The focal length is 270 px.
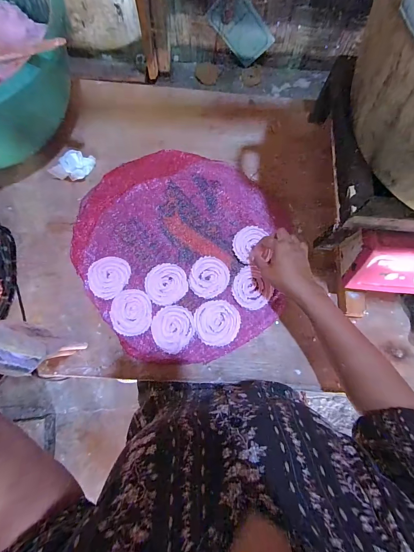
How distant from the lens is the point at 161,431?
1.006 feet

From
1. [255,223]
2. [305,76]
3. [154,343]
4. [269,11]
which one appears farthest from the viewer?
[305,76]

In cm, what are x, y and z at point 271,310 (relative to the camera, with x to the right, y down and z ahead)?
(12.0, 6.4, 50.9)

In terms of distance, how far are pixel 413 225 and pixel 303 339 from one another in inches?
9.92

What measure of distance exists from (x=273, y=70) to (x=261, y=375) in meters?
0.790

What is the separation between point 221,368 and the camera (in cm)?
48.9

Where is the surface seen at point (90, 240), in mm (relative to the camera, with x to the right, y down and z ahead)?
(-224, -69, 526)

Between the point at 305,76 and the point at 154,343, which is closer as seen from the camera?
the point at 154,343

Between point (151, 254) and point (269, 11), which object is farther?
point (269, 11)

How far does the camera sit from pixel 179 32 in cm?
69.1

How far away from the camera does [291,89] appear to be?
2.425ft

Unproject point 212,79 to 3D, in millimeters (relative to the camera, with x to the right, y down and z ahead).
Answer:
(14, -537, 743)

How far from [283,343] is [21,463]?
0.411m

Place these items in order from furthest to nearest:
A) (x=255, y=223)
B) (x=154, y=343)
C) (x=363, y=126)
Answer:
(x=255, y=223)
(x=154, y=343)
(x=363, y=126)

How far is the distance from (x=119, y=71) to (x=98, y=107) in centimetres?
17.0

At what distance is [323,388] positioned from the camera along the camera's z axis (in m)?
0.489

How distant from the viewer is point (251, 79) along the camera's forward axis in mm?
731

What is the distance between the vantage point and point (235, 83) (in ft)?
2.420

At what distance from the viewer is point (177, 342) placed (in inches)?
19.09

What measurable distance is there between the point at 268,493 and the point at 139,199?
1.642 feet

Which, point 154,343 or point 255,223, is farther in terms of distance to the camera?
point 255,223

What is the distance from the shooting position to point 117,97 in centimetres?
61.7

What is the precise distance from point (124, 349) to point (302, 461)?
33.5 cm
